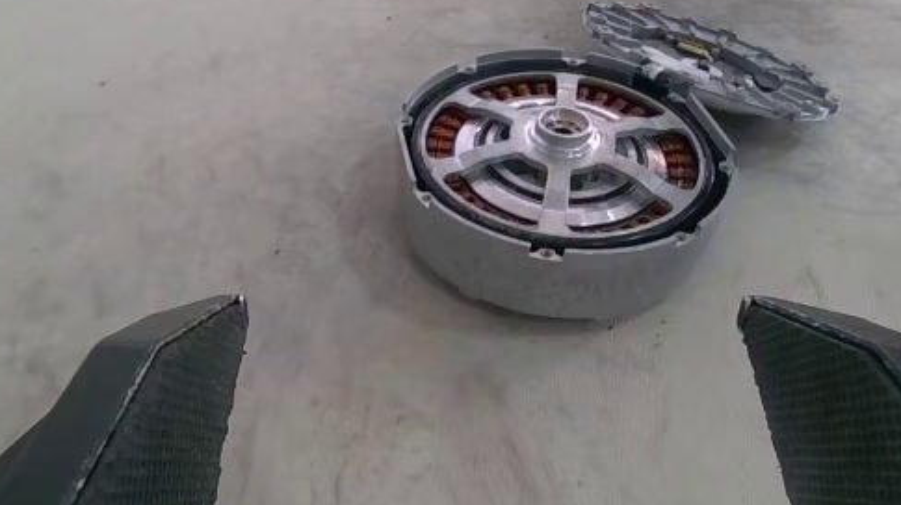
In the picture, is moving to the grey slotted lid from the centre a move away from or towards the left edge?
away from
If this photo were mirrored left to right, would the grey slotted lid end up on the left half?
yes
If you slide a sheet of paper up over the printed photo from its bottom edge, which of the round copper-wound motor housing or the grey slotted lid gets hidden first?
the round copper-wound motor housing
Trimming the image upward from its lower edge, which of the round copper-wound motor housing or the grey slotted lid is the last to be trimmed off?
the grey slotted lid
